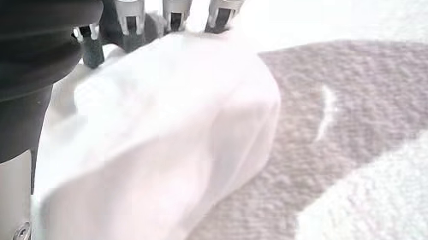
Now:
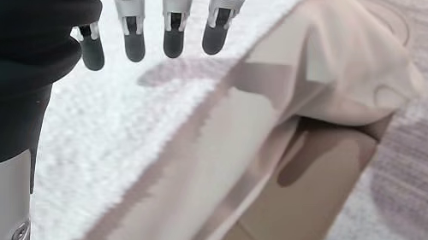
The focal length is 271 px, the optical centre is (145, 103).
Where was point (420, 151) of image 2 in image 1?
out of view
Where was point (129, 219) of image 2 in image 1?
out of view
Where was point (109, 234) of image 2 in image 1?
out of view
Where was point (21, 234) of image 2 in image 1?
on the gripper
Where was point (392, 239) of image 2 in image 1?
out of view
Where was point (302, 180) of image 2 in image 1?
out of view
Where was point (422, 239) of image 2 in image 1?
out of view
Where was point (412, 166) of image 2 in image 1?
out of view
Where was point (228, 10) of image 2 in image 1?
on the gripper
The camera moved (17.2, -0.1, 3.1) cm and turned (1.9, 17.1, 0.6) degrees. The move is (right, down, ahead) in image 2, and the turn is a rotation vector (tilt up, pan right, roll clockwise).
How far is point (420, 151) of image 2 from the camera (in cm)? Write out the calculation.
Same point in image 1: out of view, so can't triangulate
Depth by eye ≈ 65.6 cm
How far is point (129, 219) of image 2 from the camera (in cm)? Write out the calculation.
Same point in image 1: out of view, so can't triangulate
Depth by eye ≈ 19.3 cm
